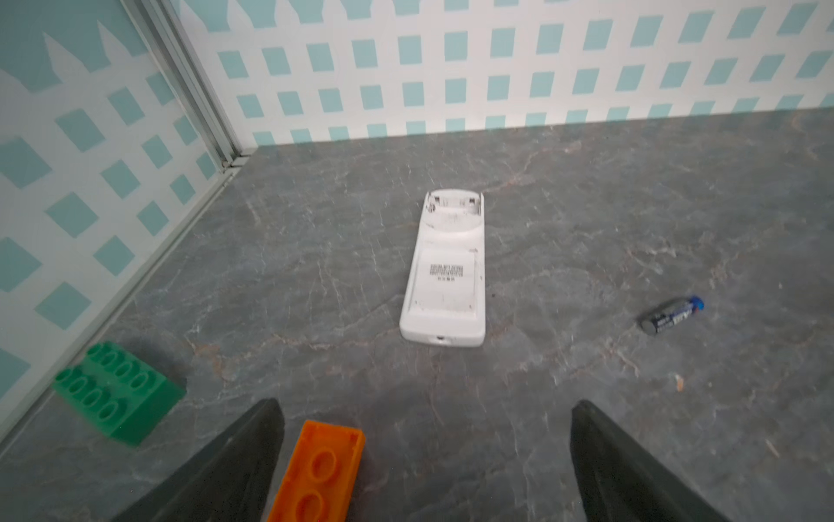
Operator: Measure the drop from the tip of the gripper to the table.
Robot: approx. 2.9 inches
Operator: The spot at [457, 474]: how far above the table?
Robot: approx. 0.0 inches
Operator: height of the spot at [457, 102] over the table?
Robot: approx. 0.8 inches
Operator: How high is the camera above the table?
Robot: approx. 6.9 inches
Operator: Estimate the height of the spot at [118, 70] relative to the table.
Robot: approx. 4.3 inches
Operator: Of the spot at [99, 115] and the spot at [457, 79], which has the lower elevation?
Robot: the spot at [457, 79]
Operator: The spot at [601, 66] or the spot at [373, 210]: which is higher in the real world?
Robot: the spot at [601, 66]
